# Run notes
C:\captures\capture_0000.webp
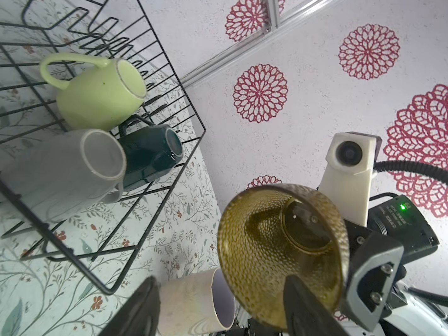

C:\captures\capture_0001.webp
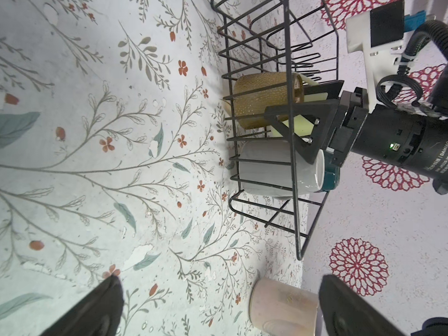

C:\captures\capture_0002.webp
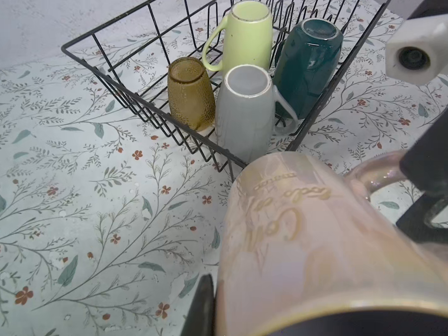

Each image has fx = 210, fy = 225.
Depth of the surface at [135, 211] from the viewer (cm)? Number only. 29.6
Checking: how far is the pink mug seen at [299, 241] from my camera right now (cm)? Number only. 6.4
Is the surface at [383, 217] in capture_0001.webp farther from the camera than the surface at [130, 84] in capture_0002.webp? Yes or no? yes
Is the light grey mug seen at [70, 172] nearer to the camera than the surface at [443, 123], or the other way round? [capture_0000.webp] light grey mug seen at [70, 172]
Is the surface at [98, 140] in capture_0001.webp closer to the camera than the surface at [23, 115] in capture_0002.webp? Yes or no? yes
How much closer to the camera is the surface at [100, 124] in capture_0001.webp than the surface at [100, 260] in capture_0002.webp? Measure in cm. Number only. 9.4
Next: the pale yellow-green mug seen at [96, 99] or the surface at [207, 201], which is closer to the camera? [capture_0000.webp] pale yellow-green mug seen at [96, 99]
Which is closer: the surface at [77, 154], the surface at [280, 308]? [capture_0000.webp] surface at [280, 308]
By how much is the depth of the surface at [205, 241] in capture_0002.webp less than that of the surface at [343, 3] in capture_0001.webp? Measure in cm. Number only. 22.6
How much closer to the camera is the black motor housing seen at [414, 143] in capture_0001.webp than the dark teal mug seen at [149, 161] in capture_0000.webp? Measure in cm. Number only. 9.5
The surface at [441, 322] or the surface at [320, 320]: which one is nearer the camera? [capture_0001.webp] surface at [441, 322]
